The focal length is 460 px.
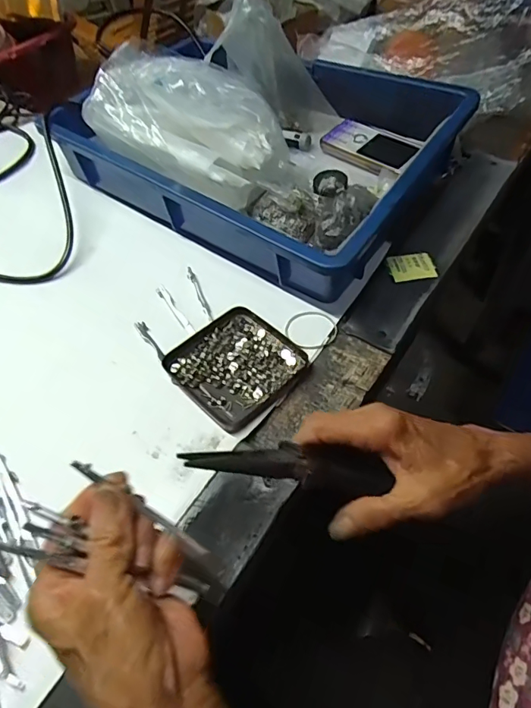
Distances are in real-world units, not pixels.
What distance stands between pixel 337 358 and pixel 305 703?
29.7 centimetres

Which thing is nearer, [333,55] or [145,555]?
[145,555]

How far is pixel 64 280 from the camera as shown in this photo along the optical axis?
49.9 centimetres

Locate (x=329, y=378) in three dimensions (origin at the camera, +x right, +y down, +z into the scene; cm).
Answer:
(5.5, 2.1, 40.1)

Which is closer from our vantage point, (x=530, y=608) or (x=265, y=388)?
(x=530, y=608)

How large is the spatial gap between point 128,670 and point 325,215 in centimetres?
39.2

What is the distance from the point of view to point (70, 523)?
23.6 cm

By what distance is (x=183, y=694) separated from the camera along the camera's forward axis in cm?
19.6

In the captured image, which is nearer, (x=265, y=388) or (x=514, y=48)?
(x=265, y=388)

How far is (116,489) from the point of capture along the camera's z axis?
23.7 centimetres

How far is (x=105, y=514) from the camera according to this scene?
23.2 centimetres

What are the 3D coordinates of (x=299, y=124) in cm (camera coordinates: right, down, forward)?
(4.6, -31.3, 63.0)

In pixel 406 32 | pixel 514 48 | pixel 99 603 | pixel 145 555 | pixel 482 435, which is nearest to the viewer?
pixel 99 603

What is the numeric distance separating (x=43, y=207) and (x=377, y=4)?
66.6 cm

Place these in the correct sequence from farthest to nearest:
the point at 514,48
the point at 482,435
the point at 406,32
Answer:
the point at 406,32
the point at 514,48
the point at 482,435

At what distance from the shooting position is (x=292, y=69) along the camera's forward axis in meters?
0.560

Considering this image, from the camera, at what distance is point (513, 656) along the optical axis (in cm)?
28.1

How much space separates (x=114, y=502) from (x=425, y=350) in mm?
1053

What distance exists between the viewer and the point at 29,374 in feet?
1.416

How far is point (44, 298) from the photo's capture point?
488 millimetres

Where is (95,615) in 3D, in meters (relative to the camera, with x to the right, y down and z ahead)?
(-0.070, 0.108, 0.195)

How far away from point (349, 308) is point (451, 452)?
0.668 feet

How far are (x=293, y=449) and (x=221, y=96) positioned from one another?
376 mm
